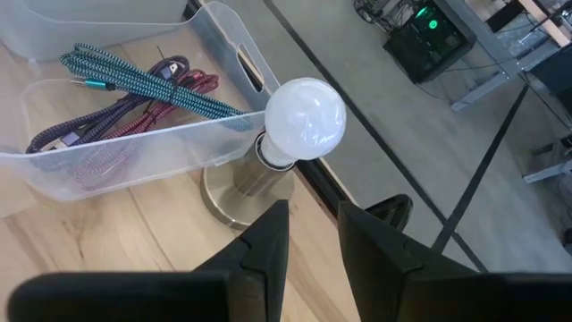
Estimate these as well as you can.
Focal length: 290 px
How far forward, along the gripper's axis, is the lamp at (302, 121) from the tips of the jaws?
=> 3.7 in
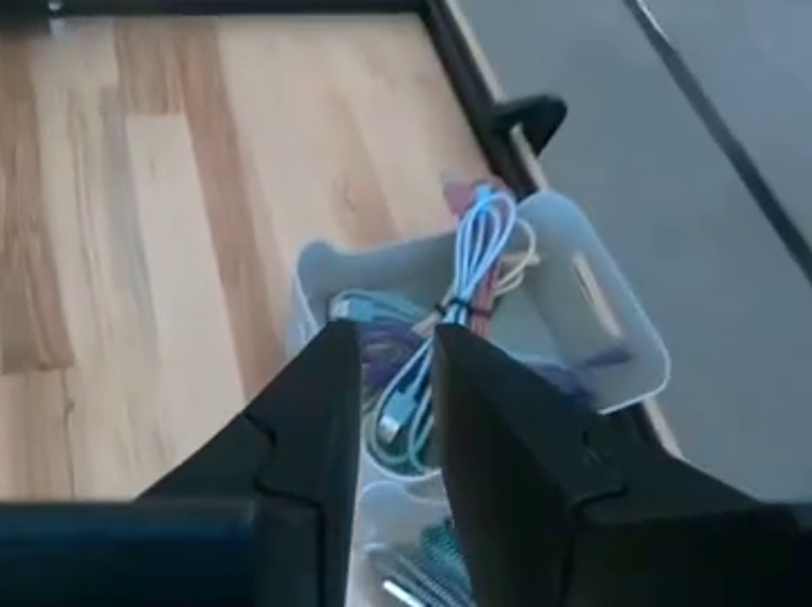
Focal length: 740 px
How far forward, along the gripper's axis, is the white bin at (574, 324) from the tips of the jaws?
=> 12.8 in
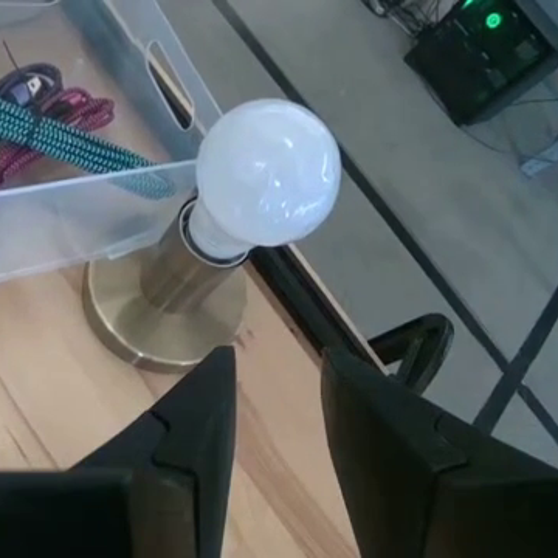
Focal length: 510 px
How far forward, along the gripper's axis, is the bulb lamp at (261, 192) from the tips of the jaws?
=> 3.7 in
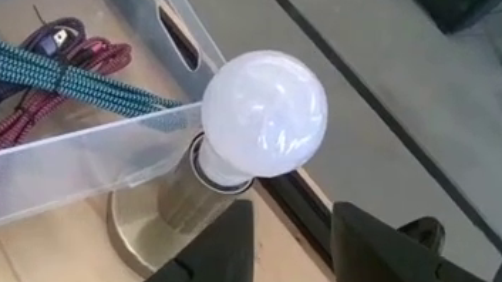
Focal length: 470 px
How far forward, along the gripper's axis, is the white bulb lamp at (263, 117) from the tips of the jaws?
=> 3.7 in
